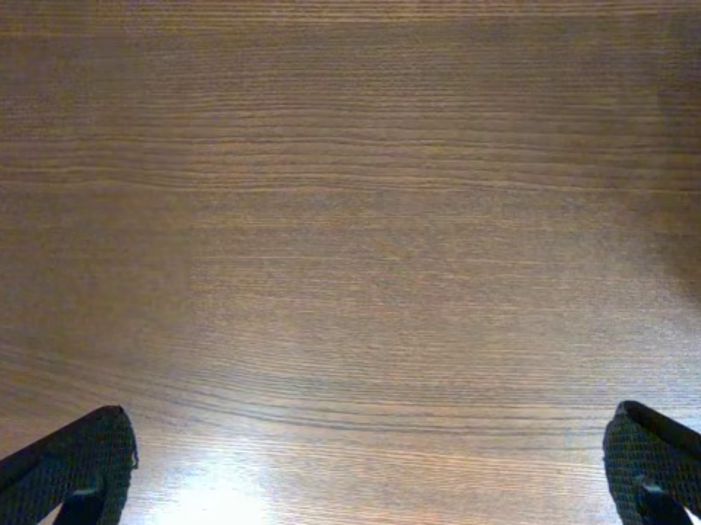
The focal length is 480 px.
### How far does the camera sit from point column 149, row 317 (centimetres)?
34.6 centimetres

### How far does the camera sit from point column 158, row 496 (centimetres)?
36.0 centimetres

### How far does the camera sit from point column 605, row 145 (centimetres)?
27.8 centimetres

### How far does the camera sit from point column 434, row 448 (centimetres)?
31.7 centimetres

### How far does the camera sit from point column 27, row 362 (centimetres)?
36.9 centimetres

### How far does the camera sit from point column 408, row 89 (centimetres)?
29.7 centimetres

